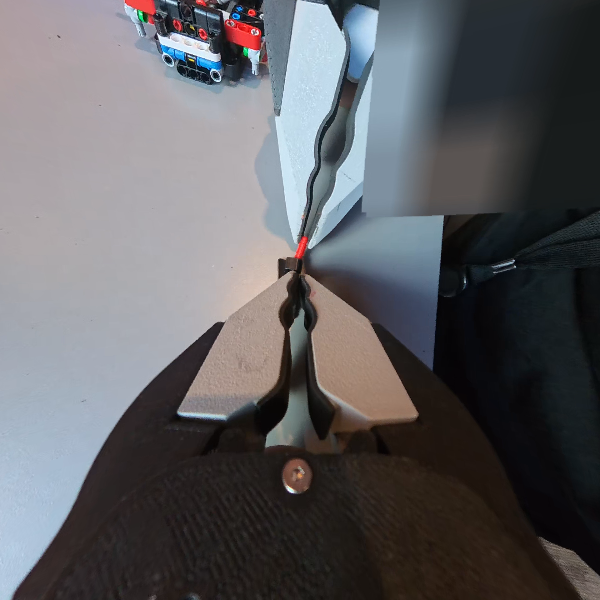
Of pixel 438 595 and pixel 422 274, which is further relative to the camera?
pixel 422 274

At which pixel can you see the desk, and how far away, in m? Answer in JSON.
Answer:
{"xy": [113, 227], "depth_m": 0.145}

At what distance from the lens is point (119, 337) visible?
13.2 cm

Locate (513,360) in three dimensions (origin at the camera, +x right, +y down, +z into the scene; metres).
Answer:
(0.150, 0.042, 0.177)

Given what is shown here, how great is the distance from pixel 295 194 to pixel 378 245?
0.232 ft

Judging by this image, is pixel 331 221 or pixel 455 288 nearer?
pixel 331 221

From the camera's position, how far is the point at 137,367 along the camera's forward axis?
0.426 ft

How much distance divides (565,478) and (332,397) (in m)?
0.180

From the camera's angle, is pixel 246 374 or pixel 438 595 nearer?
pixel 438 595

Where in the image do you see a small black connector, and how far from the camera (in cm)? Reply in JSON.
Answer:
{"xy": [290, 263], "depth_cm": 14.9}

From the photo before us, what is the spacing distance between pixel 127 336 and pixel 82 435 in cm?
4.8

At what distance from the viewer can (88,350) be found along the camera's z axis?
12.8 cm

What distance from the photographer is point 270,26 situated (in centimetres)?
10.8

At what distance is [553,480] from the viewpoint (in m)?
0.152

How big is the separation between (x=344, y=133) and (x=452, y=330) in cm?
18.7

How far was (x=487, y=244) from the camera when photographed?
218 millimetres

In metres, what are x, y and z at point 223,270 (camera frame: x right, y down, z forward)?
(-0.046, -0.018, 0.150)

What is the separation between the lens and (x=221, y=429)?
2.46 inches

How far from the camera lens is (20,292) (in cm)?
12.8
